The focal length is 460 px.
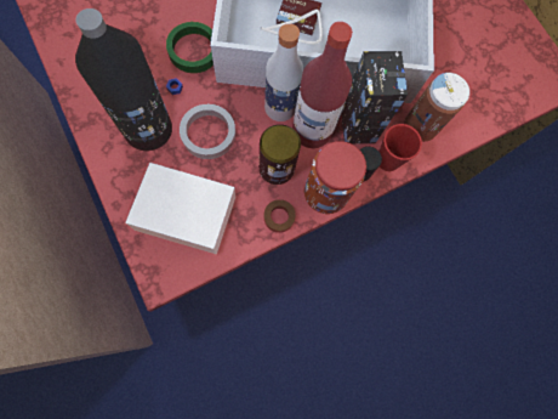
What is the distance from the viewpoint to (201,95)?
33.94 inches

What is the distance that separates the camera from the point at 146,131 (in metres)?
0.76

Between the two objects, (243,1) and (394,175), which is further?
(243,1)

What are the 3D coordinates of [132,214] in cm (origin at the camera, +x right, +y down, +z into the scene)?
(-23.2, 0.7, 73.9)

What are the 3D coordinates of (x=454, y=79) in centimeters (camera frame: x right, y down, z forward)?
(28.8, -21.4, 73.2)

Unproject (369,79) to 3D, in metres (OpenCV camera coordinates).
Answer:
(0.136, -0.195, 0.673)

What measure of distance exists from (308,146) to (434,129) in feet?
0.75

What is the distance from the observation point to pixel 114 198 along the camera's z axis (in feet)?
2.64

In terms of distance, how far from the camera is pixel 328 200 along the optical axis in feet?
2.40

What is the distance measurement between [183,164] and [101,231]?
65.6 cm

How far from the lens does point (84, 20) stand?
53.8 cm

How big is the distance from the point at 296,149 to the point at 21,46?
1.32 m

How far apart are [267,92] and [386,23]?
0.33 m

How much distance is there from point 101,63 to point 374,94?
376 mm

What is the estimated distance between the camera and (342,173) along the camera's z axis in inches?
26.66

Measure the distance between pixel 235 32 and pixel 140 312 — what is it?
868mm

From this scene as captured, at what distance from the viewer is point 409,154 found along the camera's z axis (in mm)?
802

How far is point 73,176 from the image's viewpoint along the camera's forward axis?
1337 mm

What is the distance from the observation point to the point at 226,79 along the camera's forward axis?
85.7cm
